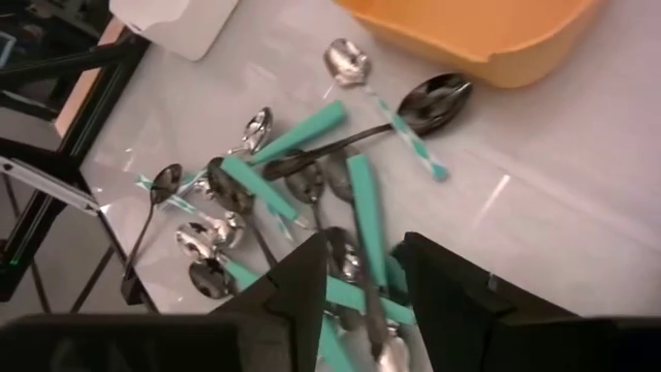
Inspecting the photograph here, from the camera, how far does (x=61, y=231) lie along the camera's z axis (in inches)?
90.48

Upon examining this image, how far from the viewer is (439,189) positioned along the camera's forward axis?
10.43 inches

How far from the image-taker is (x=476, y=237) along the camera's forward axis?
24.4 centimetres

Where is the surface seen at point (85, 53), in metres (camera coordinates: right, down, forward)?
(-0.371, -0.203, 0.499)

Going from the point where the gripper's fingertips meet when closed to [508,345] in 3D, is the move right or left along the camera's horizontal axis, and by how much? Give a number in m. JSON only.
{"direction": "right", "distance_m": 0.018}

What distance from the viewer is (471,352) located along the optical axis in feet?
0.213

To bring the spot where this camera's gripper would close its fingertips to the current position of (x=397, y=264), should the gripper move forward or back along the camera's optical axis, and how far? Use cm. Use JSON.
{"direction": "forward", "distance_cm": 15.1}

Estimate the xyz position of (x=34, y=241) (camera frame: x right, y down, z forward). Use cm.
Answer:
(-52.6, 9.4, 58.7)

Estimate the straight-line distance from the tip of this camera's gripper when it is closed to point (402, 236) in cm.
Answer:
17.0

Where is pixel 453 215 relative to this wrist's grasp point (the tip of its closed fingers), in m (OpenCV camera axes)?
(0.083, 0.002, 0.146)

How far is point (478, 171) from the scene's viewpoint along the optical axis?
25.4 cm

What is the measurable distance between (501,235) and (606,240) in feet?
0.195

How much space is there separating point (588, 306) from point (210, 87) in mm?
446

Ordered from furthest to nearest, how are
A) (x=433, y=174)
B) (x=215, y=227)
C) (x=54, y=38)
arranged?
(x=54, y=38)
(x=215, y=227)
(x=433, y=174)

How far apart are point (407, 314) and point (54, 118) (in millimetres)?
2861

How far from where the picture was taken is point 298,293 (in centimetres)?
6.5

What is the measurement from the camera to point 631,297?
0.196 m

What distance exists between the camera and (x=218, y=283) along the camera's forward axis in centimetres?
34.0

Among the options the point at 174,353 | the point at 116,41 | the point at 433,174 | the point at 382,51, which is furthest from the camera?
the point at 116,41

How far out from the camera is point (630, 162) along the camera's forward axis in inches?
8.27

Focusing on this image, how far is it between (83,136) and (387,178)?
0.546 m

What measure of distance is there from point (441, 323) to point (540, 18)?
273mm

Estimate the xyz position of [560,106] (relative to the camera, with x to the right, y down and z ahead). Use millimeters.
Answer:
(163, -58, 236)

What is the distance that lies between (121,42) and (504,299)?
631mm

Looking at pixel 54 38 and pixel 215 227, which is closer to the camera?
pixel 215 227

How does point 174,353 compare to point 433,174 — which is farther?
point 433,174
